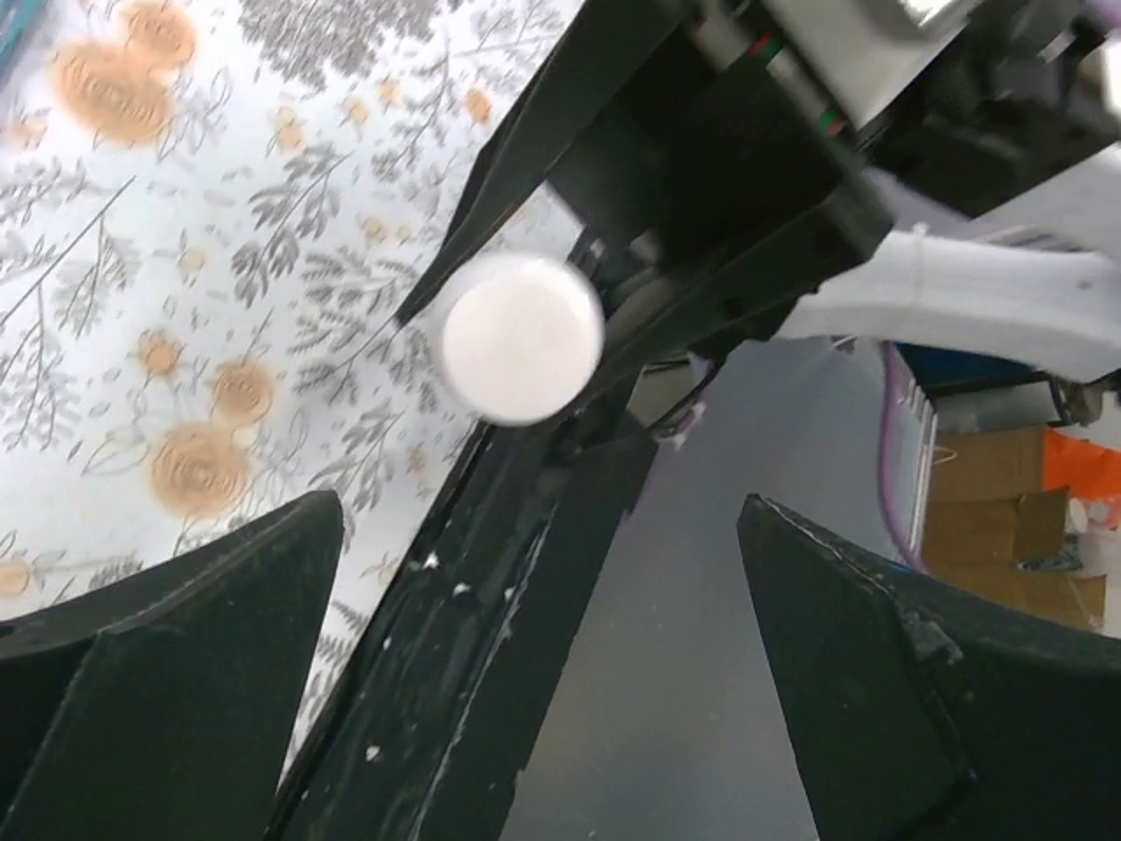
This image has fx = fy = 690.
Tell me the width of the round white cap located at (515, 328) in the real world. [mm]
45 mm
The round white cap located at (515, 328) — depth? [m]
0.173 m
